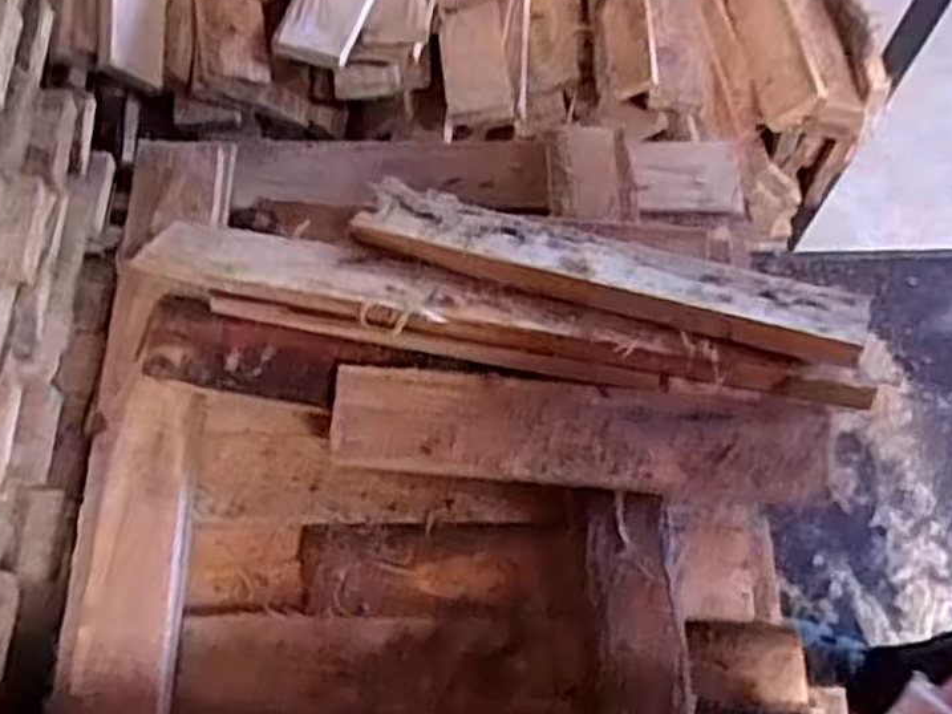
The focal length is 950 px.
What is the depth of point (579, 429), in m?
0.595
